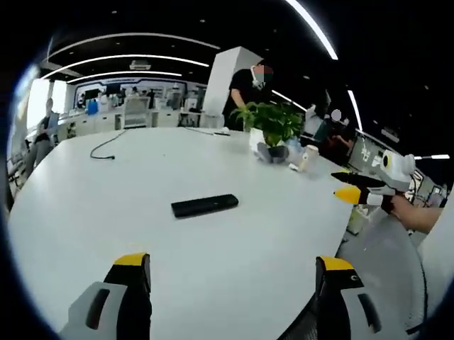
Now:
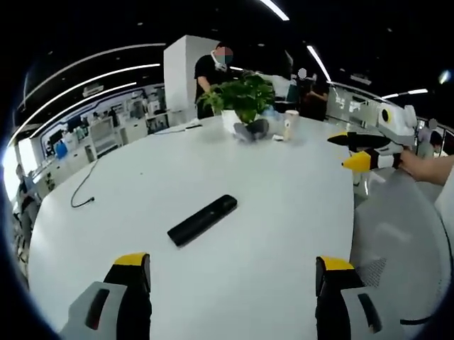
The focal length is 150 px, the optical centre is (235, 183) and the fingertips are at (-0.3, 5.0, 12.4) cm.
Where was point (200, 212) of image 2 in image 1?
[204, 199]
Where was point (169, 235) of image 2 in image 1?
[172, 206]
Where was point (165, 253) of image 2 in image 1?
[165, 222]
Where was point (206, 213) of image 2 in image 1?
[209, 202]
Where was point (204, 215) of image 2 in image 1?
[208, 203]
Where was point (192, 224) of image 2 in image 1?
[195, 206]
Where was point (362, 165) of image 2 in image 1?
[352, 197]
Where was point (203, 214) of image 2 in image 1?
[206, 202]
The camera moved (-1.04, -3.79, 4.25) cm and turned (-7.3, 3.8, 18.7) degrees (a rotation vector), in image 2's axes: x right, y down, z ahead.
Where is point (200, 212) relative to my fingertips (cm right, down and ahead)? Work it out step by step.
Same point in image 1: (204, 199)
Lens distortion: small
With the camera's turn undone = (204, 199) rotated by (7.3, -3.8, -18.7) degrees = (198, 191)
Parallax in y = 191 - 212 = -21 px
Pixels from centre = 191 - 183 = 8 px
Depth = (focal length · move down - pixels from centre · move ahead) / parallax = (150 · (-3.79) - 8 · 4.25) / (-21) = (-568.5 - 34) / (-21) = -602.5 / (-21) = 28.7 cm
Right of the camera ≈ -7.0 cm
Down from the camera ≈ 5.8 cm
From the fingertips = (right, down, depth) - fingertips = (-7.0, 5.8, 28.7) - (-0.3, 5.0, 12.4) = (-6.7, 0.8, 16.3) cm
Would closing now pinch that exact spot? no
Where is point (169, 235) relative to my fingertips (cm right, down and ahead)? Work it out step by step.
Same point in image 1: (172, 206)
Lens distortion: too large to triangulate
Depth ≈ 23.2 cm
Right of the camera ≈ -11.6 cm
Down from the camera ≈ 9.1 cm
From the fingertips = (right, down, depth) - fingertips = (-11.6, 9.1, 23.2) - (-0.3, 5.0, 12.4) = (-11.3, 4.1, 10.8) cm
Would closing now pinch that exact spot? no
